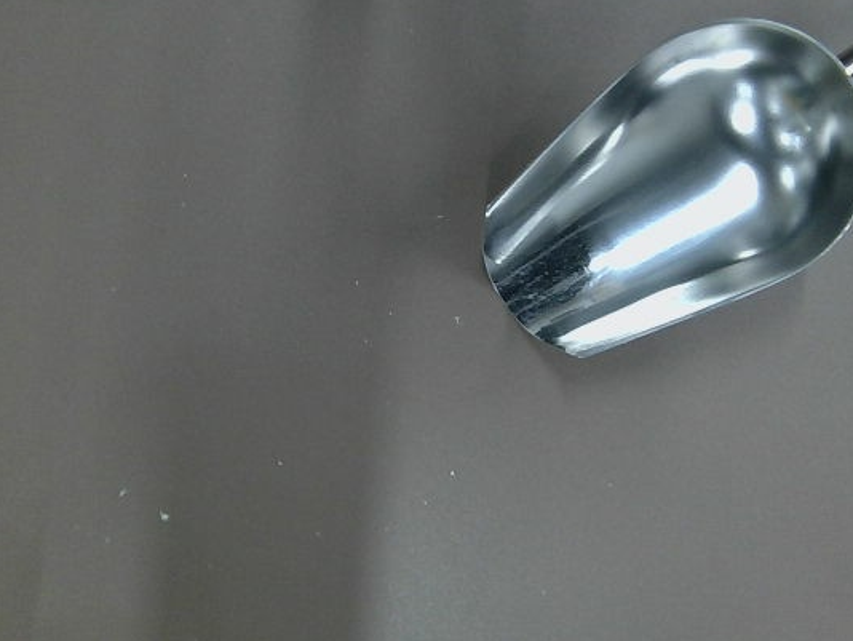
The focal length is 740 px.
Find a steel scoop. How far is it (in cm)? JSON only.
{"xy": [684, 194], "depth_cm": 28.3}
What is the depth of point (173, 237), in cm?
30.0
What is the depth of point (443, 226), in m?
0.302
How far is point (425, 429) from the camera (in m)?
0.301
